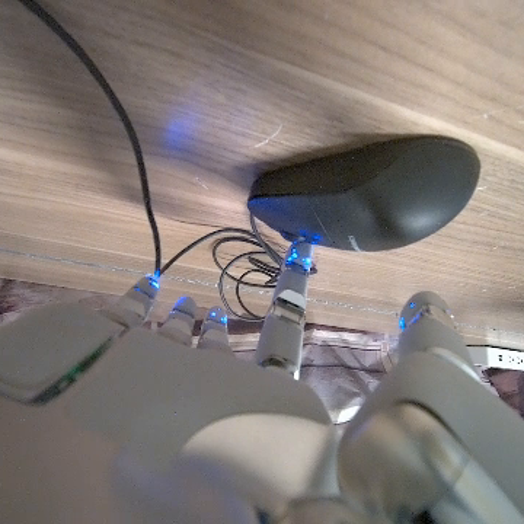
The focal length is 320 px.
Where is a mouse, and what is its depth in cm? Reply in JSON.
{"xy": [367, 192], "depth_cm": 12.9}
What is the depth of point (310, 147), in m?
0.142
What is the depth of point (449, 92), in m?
0.107
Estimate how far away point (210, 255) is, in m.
0.316
